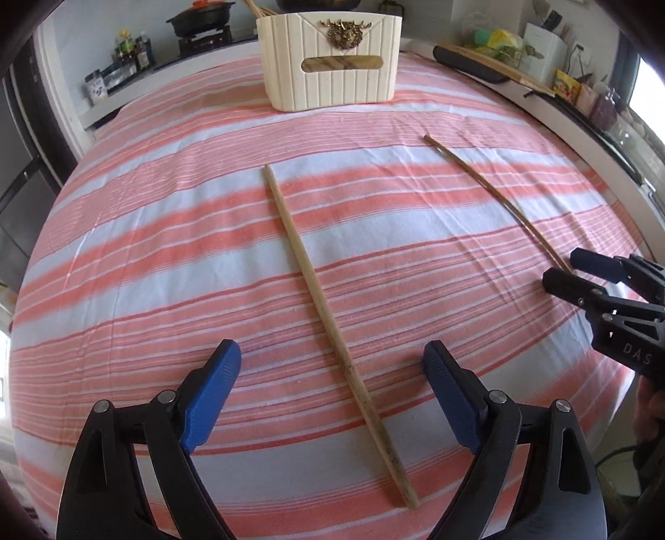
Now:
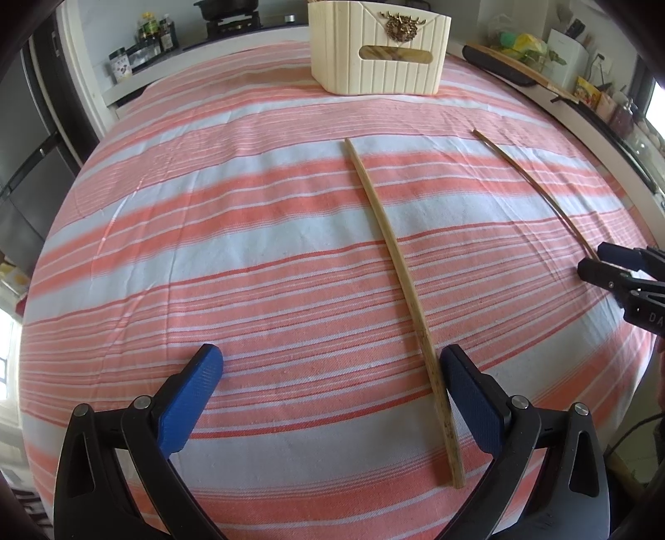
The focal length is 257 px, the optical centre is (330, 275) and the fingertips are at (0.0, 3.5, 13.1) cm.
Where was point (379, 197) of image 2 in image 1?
[296, 225]
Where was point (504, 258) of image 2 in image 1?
[436, 283]
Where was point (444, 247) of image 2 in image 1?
[359, 277]
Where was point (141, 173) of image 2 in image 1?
[100, 209]
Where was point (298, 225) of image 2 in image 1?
[213, 263]
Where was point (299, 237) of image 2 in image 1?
[212, 275]
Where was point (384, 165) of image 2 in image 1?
[309, 188]
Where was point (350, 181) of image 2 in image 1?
[268, 211]
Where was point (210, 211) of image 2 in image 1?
[146, 249]
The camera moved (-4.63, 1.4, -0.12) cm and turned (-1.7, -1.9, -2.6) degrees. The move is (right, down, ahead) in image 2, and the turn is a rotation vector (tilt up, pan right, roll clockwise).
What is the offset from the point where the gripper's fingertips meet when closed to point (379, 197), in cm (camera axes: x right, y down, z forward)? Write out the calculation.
Match in image 1: (296, 225)
Lens distortion: small
Corrected for the turn = (296, 225) rotated by (1.7, 1.9, 2.6) degrees = (307, 216)
Disparity in x = 307 - 379 = -72 px
Pixels from centre = 307 - 330 = -23 px
Depth = (focal length * move right - pixels from centre * move ahead) / disparity = (257 * (-4.63) - (-23) * (-0.12)) / (-72) = (-1189.91 - 2.76) / (-72) = -1192.67 / (-72) = 16.6 cm
Right of the camera: about 3.3 cm
Down from the camera: about -5.2 cm
From the fingertips = (right, down, depth) - fingertips = (3.3, -5.2, 16.6) - (0.0, 3.5, 13.1) = (3.3, -8.7, 3.5) cm
Between the fingers? no
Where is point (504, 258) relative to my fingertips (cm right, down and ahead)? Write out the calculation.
Match in image 1: (436, 283)
Lens distortion: too large to triangulate
Estimated depth: about 13.6 cm
Right of the camera: about 11.0 cm
Down from the camera: about -1.1 cm
From the fingertips = (right, down, depth) - fingertips = (11.0, -1.1, 13.6) - (0.0, 3.5, 13.1) = (11.0, -4.6, 0.5) cm
Between the fingers? no
